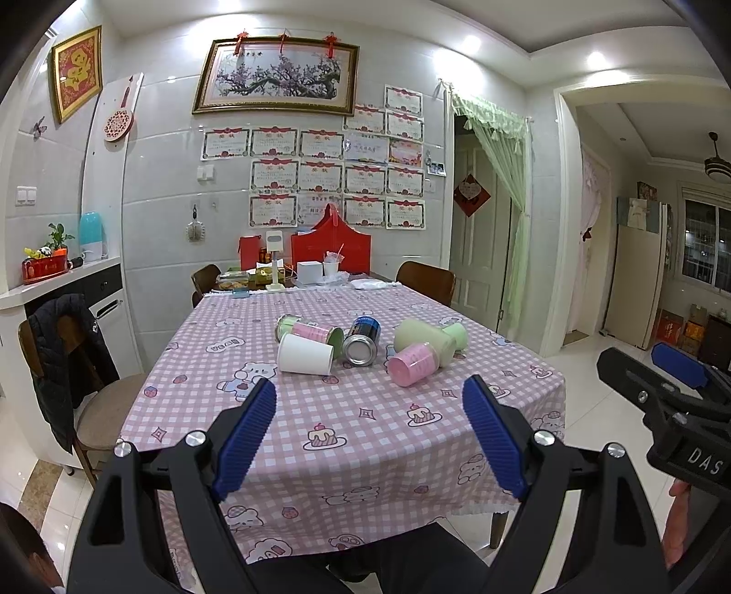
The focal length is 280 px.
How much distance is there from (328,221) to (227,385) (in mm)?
1105

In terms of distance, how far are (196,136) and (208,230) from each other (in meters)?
0.569

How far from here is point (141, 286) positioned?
1260 mm

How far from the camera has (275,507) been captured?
0.885 feet

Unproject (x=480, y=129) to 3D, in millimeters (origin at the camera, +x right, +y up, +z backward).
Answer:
(856, 1341, -1708)

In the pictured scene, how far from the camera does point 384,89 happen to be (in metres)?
1.435

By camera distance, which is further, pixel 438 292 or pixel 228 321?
pixel 438 292

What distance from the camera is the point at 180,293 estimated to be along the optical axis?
53.83 inches

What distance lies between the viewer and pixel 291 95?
1.259 meters

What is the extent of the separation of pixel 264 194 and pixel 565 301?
2471 mm

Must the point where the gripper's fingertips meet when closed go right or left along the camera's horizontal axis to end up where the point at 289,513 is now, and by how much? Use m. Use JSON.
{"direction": "left", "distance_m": 0.101}

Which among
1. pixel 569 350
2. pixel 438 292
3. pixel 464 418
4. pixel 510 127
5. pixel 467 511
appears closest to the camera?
pixel 464 418

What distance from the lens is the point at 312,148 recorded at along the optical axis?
1417 millimetres

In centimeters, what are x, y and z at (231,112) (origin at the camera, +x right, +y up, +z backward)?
(-77.4, 110.1, -118.3)

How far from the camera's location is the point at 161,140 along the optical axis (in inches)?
42.21

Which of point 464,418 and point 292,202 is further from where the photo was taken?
point 292,202

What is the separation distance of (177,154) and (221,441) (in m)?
1.730

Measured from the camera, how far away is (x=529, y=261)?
87.49 inches

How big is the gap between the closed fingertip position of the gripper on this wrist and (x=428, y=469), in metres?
0.286

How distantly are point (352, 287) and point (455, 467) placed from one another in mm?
859

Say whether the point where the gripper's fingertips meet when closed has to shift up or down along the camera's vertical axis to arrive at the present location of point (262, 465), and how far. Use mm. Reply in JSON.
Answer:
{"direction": "down", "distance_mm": 147}

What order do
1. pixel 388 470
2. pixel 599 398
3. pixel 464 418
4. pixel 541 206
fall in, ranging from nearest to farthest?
pixel 388 470
pixel 464 418
pixel 599 398
pixel 541 206

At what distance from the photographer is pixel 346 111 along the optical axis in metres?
1.391

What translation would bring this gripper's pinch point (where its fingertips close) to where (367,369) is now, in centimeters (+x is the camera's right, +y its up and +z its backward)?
(-0.1, -8.3, -38.2)

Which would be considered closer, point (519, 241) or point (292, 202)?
point (292, 202)

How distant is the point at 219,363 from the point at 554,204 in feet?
8.230

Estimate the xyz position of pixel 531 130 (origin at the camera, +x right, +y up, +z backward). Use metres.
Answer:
(1.501, 1.609, -1.890)
